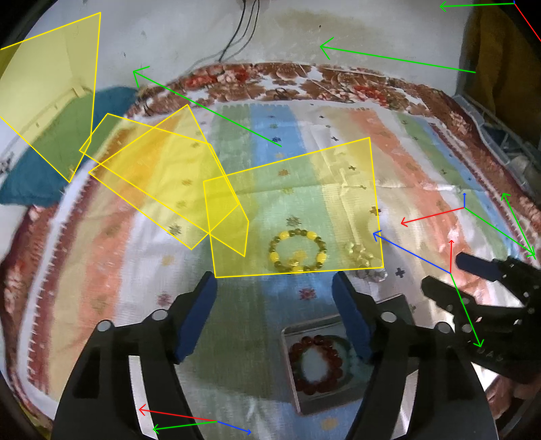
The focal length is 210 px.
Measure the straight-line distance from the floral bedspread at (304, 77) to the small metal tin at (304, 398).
approx. 94.1 cm
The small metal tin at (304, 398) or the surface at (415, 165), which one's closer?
the small metal tin at (304, 398)
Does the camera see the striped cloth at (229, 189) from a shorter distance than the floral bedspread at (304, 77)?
yes
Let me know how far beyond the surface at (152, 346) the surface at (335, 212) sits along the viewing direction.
approx. 27.5 cm
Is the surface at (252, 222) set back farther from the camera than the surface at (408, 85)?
no
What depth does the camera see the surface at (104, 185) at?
approx. 37.7 cm
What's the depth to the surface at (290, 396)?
approx. 17.3 cm
